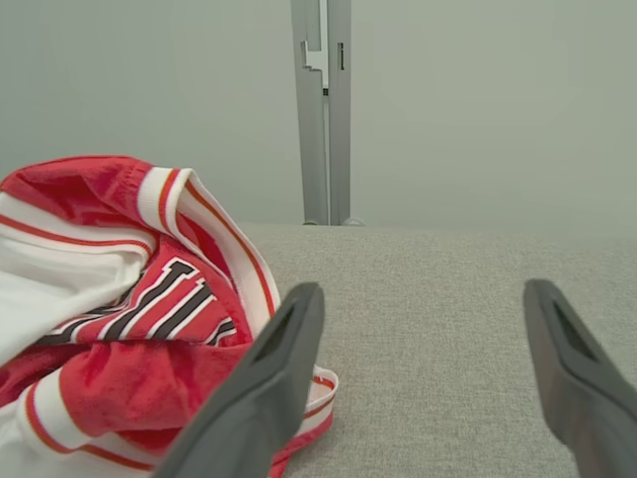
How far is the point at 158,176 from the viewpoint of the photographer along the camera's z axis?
25.1 cm

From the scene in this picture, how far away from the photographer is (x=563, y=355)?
0.251 ft

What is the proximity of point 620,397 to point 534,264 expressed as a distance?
0.38 m

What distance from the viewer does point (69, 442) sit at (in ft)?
0.66

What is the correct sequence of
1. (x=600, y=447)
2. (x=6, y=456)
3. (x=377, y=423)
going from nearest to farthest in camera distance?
(x=600, y=447), (x=6, y=456), (x=377, y=423)

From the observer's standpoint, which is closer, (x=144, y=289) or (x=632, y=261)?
(x=144, y=289)

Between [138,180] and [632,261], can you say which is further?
[632,261]

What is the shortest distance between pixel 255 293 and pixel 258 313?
0.01m

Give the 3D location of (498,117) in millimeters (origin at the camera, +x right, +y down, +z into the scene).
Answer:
(263, -179, 705)

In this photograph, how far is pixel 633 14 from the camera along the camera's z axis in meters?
0.61

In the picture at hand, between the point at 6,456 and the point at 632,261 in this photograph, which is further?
the point at 632,261

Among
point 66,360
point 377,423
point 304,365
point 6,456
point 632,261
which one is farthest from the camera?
point 632,261

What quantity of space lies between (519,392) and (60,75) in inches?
29.82

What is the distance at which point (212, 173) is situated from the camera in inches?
31.54

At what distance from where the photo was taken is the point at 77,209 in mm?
254

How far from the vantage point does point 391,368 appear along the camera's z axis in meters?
0.30

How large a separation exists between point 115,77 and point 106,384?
0.66m

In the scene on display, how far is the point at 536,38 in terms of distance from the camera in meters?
0.65

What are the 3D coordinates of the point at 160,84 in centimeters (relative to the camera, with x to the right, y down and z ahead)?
(-22.0, -21.8, 75.3)

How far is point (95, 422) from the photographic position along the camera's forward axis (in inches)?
7.97

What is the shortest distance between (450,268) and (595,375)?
34.1cm

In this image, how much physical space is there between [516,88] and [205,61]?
441mm

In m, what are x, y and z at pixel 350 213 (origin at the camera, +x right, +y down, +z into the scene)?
(0.053, -0.041, 0.812)
